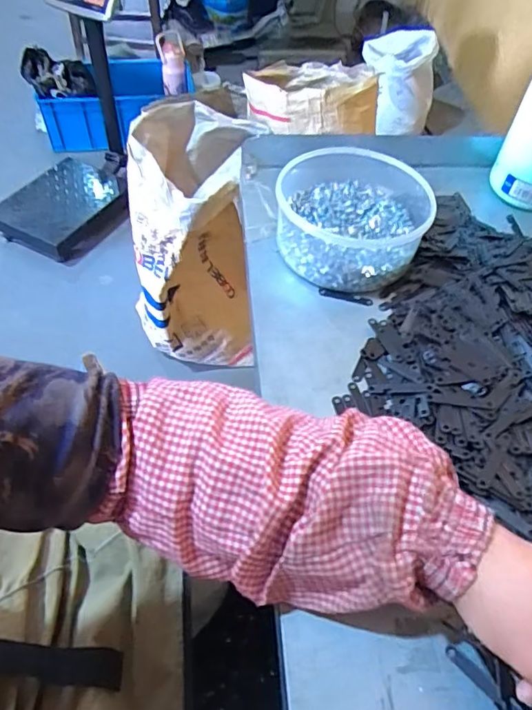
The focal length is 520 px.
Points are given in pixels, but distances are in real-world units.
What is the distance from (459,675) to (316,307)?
0.992 ft

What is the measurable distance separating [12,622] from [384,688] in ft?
1.05

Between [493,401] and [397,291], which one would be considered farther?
[397,291]

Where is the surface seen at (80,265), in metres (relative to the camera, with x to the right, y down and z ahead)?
(-0.594, -0.289, 1.669)

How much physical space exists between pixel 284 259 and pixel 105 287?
1.26 meters

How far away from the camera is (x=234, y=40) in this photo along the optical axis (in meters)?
2.53

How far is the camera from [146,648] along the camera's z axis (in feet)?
1.65

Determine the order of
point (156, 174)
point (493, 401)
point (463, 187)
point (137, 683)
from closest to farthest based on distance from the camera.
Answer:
point (493, 401)
point (137, 683)
point (463, 187)
point (156, 174)

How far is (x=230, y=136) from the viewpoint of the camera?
1240mm

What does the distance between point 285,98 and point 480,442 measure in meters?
1.01

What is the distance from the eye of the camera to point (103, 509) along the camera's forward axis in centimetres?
31.5

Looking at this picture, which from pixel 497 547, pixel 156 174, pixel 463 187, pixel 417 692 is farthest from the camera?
pixel 156 174

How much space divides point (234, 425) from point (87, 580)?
1.130 feet

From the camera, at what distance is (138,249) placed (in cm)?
116.1

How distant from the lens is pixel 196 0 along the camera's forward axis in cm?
234.4

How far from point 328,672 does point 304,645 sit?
0.02 meters

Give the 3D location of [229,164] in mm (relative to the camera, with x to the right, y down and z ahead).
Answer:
(-83, -429, 1169)

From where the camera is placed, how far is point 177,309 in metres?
1.33

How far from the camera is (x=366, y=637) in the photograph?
0.32m

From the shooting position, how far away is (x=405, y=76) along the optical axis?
6.633 ft

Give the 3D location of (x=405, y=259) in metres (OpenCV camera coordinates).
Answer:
(0.134, -0.092, 0.499)

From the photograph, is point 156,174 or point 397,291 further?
point 156,174

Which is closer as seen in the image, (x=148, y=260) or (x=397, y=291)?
(x=397, y=291)
